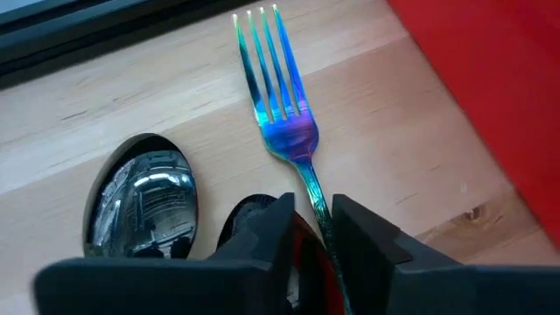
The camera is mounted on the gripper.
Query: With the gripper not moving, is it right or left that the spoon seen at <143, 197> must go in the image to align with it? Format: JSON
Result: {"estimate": "right"}
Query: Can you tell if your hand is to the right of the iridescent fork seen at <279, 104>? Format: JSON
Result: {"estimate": true}
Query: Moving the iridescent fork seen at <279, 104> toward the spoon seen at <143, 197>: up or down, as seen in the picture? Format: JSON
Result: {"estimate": "down"}
